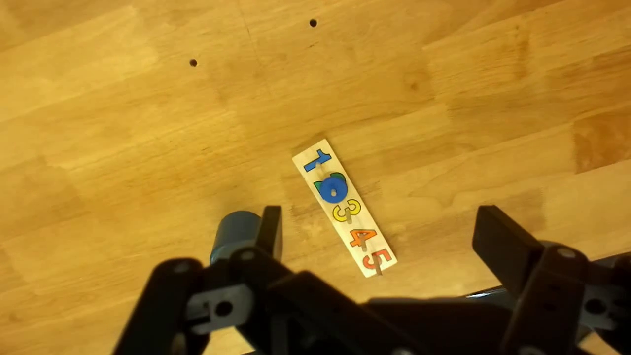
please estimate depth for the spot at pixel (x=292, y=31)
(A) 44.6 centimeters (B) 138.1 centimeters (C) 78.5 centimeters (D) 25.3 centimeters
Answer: A
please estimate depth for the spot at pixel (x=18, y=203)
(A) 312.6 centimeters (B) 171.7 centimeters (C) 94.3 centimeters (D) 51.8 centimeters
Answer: D
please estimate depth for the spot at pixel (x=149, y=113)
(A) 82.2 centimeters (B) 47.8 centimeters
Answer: B
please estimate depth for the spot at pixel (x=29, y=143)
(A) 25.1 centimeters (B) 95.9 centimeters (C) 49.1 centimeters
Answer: C
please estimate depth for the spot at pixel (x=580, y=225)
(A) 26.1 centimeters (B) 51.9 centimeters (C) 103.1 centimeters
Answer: B
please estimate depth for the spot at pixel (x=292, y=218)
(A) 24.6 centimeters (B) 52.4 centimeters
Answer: B
